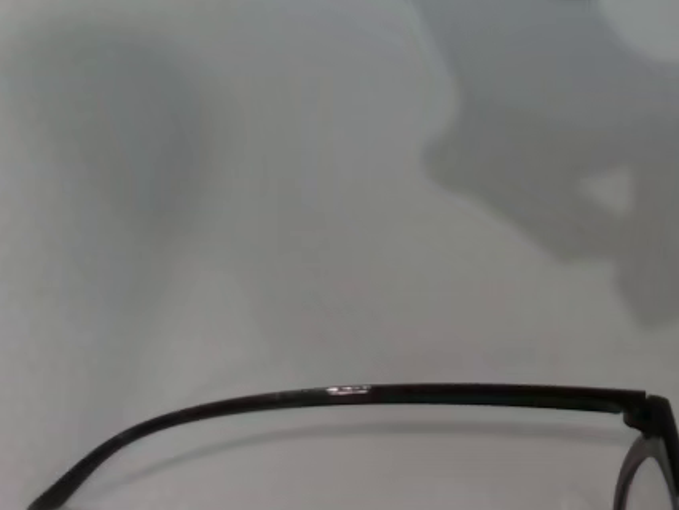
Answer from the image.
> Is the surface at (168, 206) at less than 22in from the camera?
yep
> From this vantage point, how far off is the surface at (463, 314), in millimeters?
Approximately 268mm.
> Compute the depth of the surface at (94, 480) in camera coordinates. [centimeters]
24.2cm.
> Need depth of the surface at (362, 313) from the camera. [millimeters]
Somewhere near 266mm.
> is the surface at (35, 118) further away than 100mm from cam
yep
